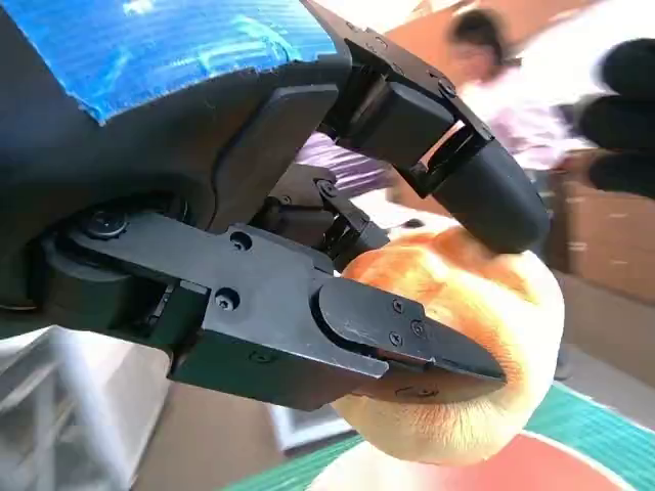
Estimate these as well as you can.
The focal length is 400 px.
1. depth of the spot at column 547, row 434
I'd estimate 15.3 in.
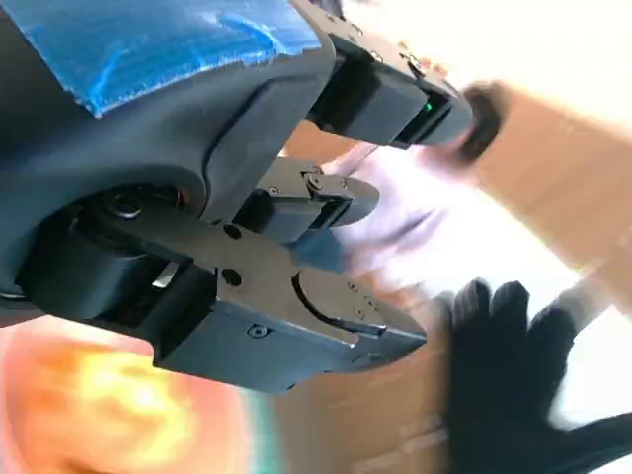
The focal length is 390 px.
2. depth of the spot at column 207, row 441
I'd estimate 12.8 in.
